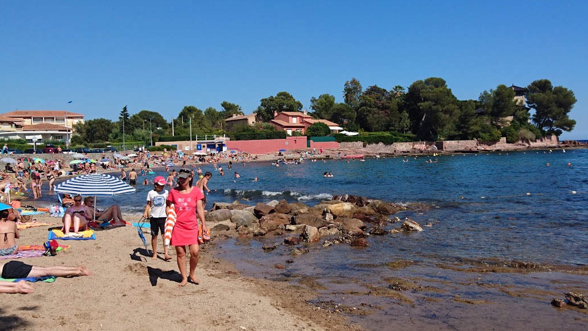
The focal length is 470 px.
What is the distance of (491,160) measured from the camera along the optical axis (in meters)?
62.9

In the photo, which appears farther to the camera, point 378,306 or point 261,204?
point 261,204

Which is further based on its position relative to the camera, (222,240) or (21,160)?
(21,160)

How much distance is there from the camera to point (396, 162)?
200 feet

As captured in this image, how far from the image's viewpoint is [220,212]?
18.1m

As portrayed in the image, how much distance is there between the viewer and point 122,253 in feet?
33.8

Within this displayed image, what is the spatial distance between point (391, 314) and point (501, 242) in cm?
726

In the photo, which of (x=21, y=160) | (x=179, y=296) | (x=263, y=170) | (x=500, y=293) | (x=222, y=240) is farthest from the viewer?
(x=263, y=170)

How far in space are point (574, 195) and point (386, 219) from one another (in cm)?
1341

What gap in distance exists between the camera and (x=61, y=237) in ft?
38.2

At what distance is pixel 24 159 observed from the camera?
134ft

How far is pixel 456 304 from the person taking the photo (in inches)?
320

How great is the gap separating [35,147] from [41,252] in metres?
55.3

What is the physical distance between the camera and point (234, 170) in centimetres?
5284

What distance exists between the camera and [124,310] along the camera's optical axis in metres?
6.44

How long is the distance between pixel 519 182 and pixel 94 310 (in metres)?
32.9

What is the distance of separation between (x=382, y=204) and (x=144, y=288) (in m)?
14.1

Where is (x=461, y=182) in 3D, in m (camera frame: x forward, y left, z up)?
(34.09, -12.16, -1.19)

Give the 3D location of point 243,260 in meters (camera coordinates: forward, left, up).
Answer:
(11.70, 1.24, -2.32)

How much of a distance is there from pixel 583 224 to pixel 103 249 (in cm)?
1537

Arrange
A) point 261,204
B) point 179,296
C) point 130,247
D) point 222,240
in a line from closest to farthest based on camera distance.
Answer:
point 179,296
point 130,247
point 222,240
point 261,204

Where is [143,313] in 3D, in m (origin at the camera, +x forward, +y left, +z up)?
(6.39, 2.01, -1.96)

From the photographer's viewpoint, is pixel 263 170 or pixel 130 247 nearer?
pixel 130 247
